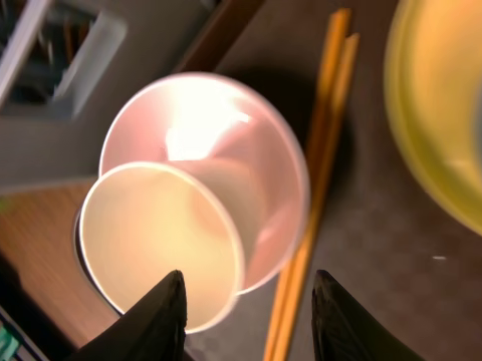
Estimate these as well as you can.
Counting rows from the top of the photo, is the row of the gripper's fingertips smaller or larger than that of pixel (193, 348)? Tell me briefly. The row number is smaller for the gripper's fingertips.
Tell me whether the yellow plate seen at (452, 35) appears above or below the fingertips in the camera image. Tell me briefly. The yellow plate seen at (452, 35) appears above the fingertips in the camera image.
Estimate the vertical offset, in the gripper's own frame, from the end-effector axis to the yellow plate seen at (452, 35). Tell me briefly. Looks like 2.7 in up.
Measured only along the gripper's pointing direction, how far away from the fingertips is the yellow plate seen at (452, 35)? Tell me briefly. 4.1 in more.
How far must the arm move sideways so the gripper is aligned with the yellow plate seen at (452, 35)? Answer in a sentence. It comes to 4.0 in right.
